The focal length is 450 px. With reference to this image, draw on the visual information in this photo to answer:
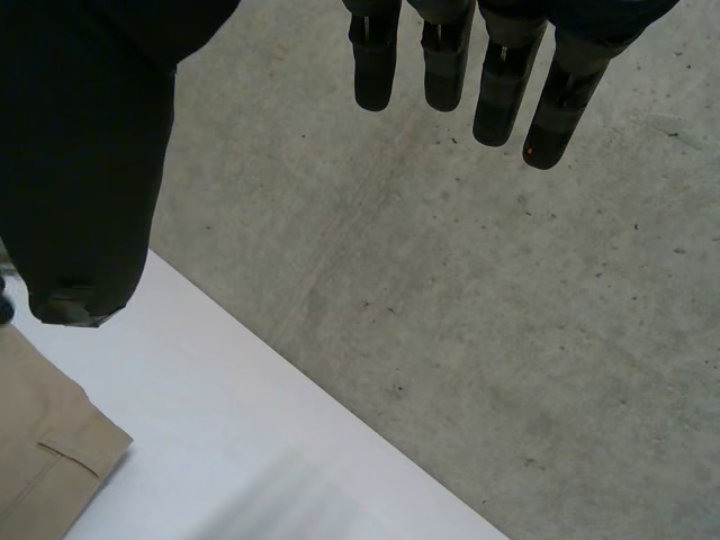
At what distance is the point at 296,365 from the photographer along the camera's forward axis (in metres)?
0.718

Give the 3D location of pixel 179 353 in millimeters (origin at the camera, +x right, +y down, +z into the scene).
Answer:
(-223, 110, 557)

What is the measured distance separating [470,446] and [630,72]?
54.6cm

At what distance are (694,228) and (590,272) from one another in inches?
5.12

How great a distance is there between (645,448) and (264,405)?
49.0cm

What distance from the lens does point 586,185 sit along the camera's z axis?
1.914ft

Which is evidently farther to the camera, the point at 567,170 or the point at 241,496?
the point at 567,170

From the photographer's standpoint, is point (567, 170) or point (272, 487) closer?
point (272, 487)

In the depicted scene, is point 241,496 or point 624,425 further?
point 624,425

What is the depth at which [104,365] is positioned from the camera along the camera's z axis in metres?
0.459

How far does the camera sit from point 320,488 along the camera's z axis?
48.0cm

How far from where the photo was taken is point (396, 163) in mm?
665

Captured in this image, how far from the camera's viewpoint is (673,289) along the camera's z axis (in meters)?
0.552

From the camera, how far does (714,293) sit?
0.538m

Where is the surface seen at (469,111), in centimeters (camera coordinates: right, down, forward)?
(16.2, -22.0, 63.1)

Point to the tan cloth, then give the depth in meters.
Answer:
[45,451], 0.325 meters

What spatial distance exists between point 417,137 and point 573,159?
214 mm

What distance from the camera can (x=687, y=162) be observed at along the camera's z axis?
1.795 ft
